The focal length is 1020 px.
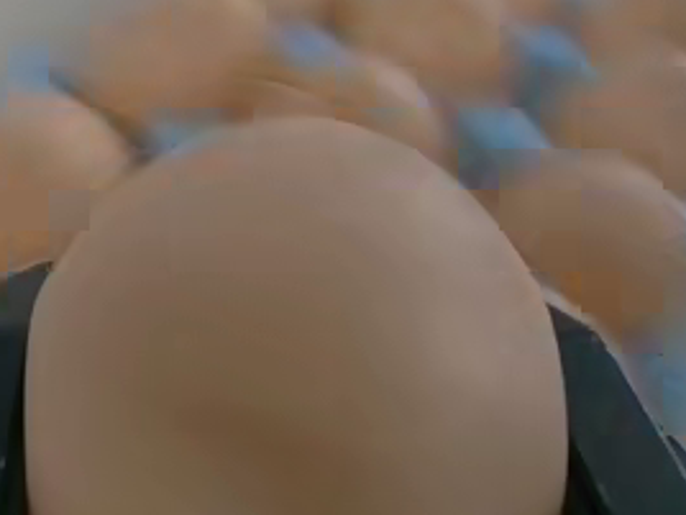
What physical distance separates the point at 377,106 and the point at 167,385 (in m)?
0.18

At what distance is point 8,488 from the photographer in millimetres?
61

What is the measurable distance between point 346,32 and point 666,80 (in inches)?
2.94

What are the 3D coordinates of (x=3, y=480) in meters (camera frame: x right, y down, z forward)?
(-0.021, 0.014, 0.060)

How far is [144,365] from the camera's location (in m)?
0.06

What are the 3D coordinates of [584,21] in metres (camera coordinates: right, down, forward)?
(0.064, -0.064, 0.283)

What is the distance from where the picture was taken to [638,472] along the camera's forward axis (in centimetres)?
6.9

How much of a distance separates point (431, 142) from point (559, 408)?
0.17m

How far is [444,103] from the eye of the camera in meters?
0.24

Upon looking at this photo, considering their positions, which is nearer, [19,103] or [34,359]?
[34,359]

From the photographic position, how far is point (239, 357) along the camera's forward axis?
6.2 cm

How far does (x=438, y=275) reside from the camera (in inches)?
2.70

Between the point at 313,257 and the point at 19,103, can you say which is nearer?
the point at 313,257

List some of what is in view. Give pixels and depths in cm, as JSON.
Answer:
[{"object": "egg", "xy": [285, 465], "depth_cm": 6.1}]

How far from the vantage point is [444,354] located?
0.07 metres

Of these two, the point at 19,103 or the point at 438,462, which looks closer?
the point at 438,462

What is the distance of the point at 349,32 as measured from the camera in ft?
0.84
